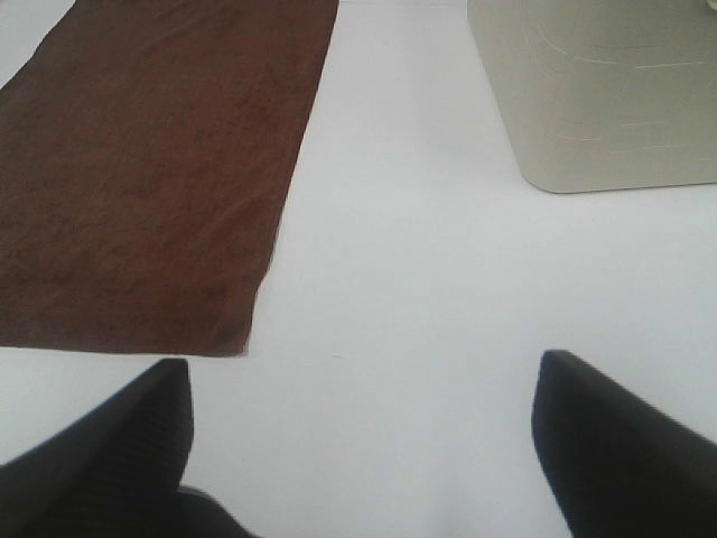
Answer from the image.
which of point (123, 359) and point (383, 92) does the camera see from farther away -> point (383, 92)
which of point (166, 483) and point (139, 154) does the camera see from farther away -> point (139, 154)
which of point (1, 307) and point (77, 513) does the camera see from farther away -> point (1, 307)
